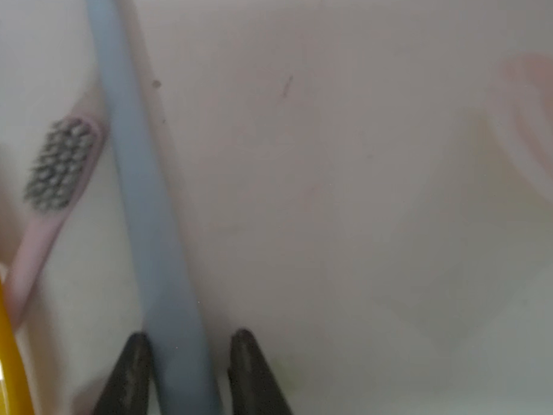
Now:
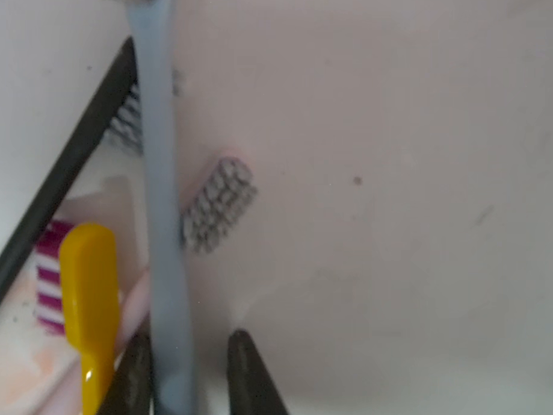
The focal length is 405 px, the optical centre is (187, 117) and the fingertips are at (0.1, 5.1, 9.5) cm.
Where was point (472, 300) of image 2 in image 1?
[309, 176]
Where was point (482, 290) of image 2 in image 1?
[315, 163]
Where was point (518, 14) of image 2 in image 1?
out of view
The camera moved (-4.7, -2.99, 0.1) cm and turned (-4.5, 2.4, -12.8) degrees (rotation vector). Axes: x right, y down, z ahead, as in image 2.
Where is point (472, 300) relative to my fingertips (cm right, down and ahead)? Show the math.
Same point in image 1: (309, 176)
Lens distortion: small
Without the rotation = (309, 176) rotated by (4.5, -2.4, 12.8) degrees = (277, 167)
Disparity in x = 277 − 472 = -195 px
Pixels from centre = 277 − 187 = 90 px
Depth = (focal length × move right − pixels from centre × move ahead) / disparity = (405 × (-4.7) − 90 × 0.1) / (-195) = (-1903.5 − 9) / (-195) = -1912.5 / (-195) = 9.8 cm
Right of the camera ≈ 6.9 cm
Down from the camera ≈ 4.1 cm
Offset = (right, down, depth) − fingertips = (6.9, 4.1, 9.8) − (0.1, 5.1, 9.5) = (6.8, -1.0, 0.3) cm
Between the fingers? no
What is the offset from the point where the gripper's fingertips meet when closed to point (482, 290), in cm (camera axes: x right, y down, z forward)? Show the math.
Same point in image 1: (315, 163)
Lens distortion: small
Without the rotation = (315, 163) rotated by (4.5, -2.4, 12.8) degrees = (286, 156)
Disparity in x = 286 − 482 = -196 px
Pixels from centre = 286 − 187 = 99 px
Depth = (focal length × move right − pixels from centre × move ahead) / disparity = (405 × (-4.7) − 99 × 0.1) / (-196) = (-1903.5 − 9.9) / (-196) = -1913.4 / (-196) = 9.8 cm
Right of the camera ≈ 7.1 cm
Down from the camera ≈ 3.9 cm
Offset = (right, down, depth) − fingertips = (7.1, 3.9, 9.8) − (0.1, 5.1, 9.5) = (7.0, -1.2, 0.3) cm
Between the fingers? no
